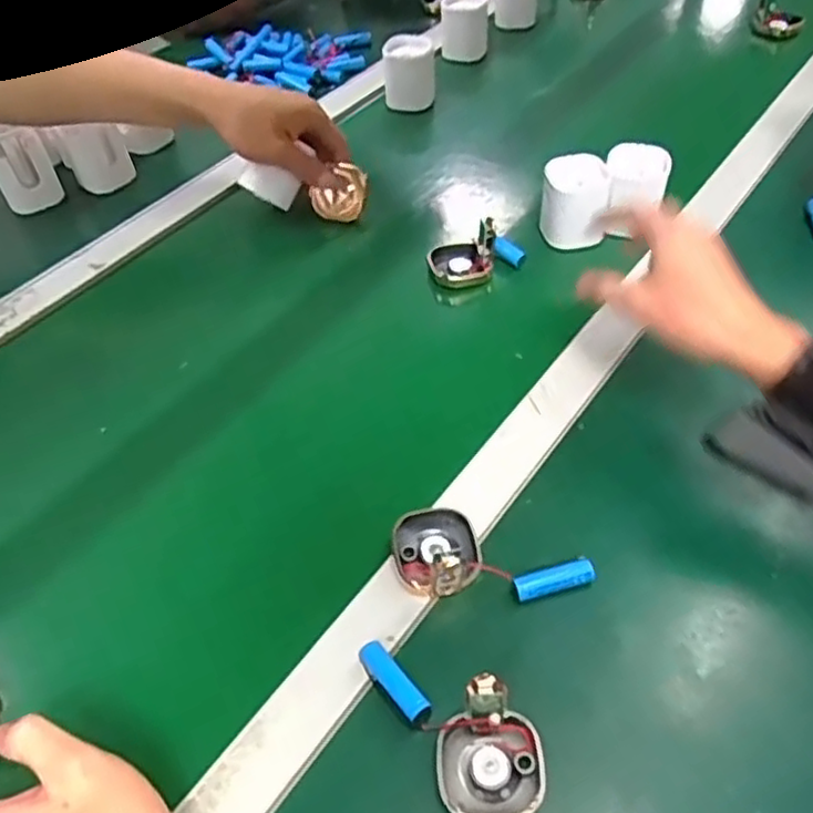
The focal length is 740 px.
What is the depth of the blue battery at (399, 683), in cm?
41.8
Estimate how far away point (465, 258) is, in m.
0.639
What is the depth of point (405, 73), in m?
0.852
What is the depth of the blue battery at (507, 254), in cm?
66.6
